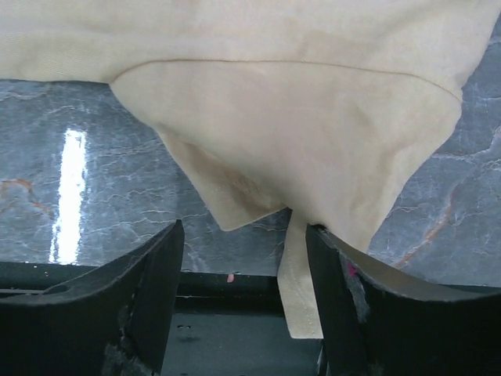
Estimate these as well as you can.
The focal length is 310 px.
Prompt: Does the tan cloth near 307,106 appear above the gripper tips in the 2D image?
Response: yes

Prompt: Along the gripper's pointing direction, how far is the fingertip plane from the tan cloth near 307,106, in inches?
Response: 2.6 in

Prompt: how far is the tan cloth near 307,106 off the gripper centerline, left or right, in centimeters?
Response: 3.5 cm to the right

